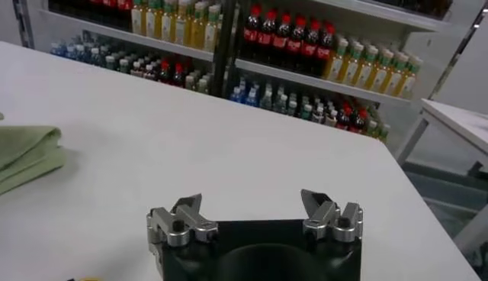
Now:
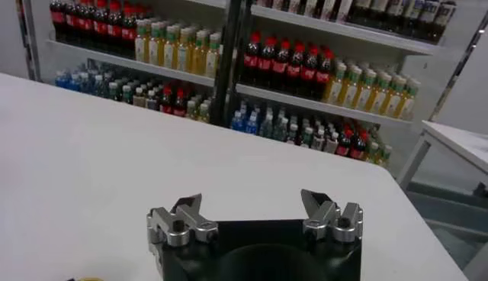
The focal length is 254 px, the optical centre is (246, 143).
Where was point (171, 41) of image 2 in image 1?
[168, 13]
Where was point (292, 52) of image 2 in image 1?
[293, 26]
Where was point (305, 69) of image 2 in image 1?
[306, 44]
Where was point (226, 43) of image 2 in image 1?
[225, 15]
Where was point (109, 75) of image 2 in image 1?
[105, 49]
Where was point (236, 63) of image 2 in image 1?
[236, 37]
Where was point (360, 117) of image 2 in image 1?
[360, 95]
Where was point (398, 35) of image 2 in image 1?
[402, 10]
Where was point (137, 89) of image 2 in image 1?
[135, 63]
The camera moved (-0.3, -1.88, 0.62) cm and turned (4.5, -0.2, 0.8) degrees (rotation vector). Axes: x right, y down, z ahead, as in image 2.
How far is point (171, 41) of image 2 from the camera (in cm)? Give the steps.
Match in image 1: (168, 13)
Lens distortion: small
With the camera's turn undone = (168, 13) rotated by (-4.5, 0.2, -0.8) degrees = (170, 38)
Parallax in y = 38 - 41 = -3 px, too small to triangulate
Depth by eye ≈ 122.7 cm
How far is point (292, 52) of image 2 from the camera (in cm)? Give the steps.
Match in image 1: (293, 26)
Lens distortion: small
With the camera's turn undone = (293, 26) rotated by (-4.5, 0.2, -0.8) degrees = (291, 49)
Parallax in y = 49 - 52 = -3 px, too small to triangulate
Depth by eye ≈ 122.7 cm
